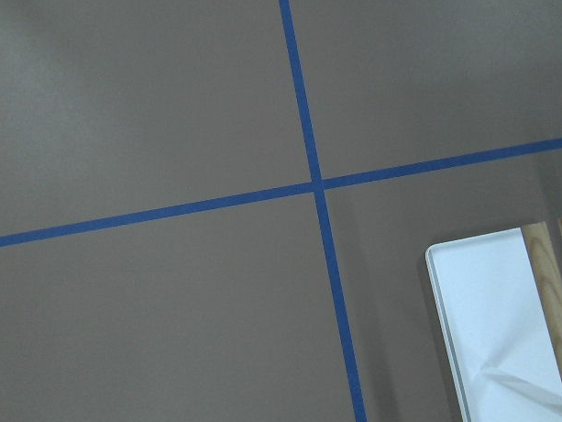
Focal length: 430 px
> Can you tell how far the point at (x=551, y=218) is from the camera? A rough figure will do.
The distance from the camera to the point at (x=551, y=218) is 399 millimeters.
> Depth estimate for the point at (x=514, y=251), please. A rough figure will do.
In this image, the depth of the point at (x=514, y=251) is roughly 393 millimeters.
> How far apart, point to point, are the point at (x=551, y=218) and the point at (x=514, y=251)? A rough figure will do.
The 3D distance between the point at (x=551, y=218) and the point at (x=514, y=251) comes to 49 millimeters.
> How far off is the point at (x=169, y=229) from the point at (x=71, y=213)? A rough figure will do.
The point at (x=169, y=229) lies at a distance from the point at (x=71, y=213) of about 99 millimeters.
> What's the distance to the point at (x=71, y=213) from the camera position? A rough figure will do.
Seen from the camera, the point at (x=71, y=213) lies at a depth of 420 millimeters.
